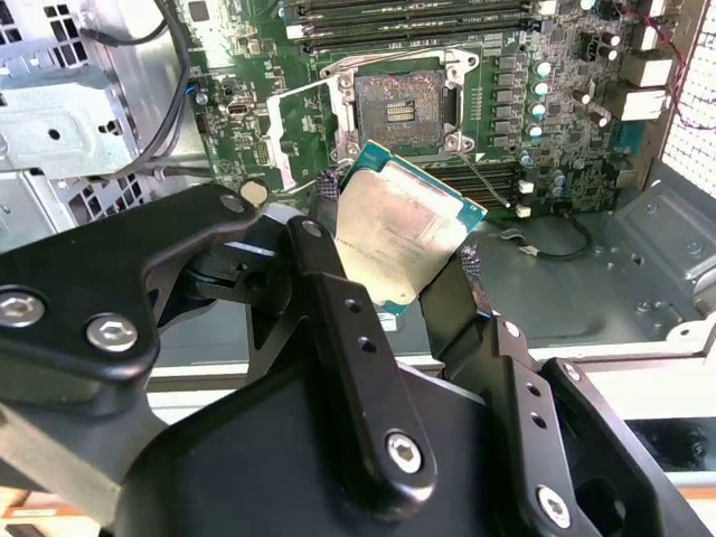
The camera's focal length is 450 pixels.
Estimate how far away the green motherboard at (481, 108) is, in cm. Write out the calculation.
Real size ≈ 28.8 cm
Endpoints: (195, 108), (638, 108)
Size in the image = 638 - 195 = 443 px
Depth = focal length · real size / size in the image = 450 · 28.8 / 443 = 29.3 cm
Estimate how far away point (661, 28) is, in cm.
25.6
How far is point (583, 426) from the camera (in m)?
0.100
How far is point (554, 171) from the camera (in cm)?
32.5
